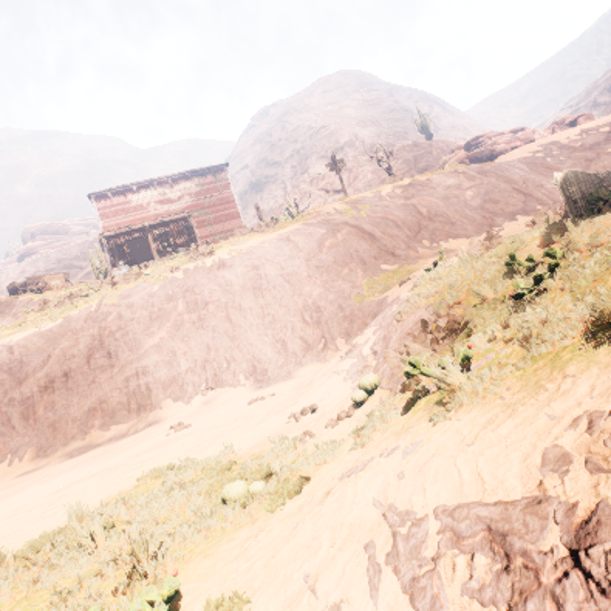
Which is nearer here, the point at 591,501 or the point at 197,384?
the point at 591,501

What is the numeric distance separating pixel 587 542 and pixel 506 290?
5.48 meters

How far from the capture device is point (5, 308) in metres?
27.9

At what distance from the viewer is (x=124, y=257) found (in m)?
35.4

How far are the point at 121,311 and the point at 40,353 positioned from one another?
3.17 m

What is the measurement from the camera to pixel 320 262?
68.9 ft

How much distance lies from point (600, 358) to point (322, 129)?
68.4 metres

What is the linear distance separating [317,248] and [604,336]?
59.5 ft

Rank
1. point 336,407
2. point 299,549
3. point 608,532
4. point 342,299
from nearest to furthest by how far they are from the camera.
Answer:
point 608,532, point 299,549, point 336,407, point 342,299

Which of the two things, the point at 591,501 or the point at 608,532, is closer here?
the point at 608,532

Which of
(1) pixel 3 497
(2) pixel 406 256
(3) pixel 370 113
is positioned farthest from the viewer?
(3) pixel 370 113

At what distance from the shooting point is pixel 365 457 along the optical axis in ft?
16.9

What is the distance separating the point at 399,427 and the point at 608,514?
9.92ft

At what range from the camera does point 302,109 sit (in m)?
76.3

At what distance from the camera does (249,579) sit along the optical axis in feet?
14.6

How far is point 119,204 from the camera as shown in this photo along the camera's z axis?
1422 inches

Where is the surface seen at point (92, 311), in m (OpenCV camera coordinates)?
(-8.70, 0.13, 20.74)

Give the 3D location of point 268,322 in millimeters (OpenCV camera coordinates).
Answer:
(-1383, 542, 19116)

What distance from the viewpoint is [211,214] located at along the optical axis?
124ft

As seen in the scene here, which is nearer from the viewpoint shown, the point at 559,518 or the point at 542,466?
the point at 559,518

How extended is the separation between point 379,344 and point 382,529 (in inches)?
275

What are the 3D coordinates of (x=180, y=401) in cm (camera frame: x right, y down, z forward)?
(-419, 311, 1733)

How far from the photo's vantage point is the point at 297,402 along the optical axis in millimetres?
11033
